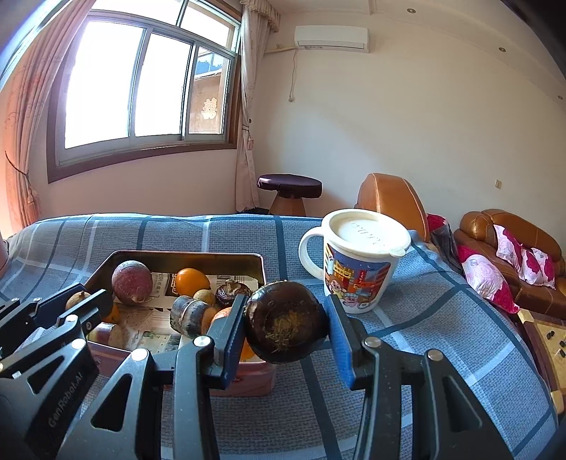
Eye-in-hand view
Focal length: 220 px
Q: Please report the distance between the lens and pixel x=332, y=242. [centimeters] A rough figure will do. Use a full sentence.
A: Measured from the camera, pixel x=332, y=242 is 21 cm away.
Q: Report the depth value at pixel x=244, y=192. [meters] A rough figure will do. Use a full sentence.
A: Relative to the camera, pixel x=244, y=192 sits at a depth of 2.32 m.
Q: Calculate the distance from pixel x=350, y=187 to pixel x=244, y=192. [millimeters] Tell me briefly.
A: Straight-line distance, pixel x=350, y=187 to pixel x=244, y=192: 1158 mm.
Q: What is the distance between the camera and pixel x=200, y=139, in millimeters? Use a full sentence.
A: The distance between the lens and pixel x=200, y=139 is 1678 mm.
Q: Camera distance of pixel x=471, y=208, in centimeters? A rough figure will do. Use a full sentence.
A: The estimated depth of pixel x=471, y=208 from the camera is 178 cm.
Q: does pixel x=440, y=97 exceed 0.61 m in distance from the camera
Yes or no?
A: yes
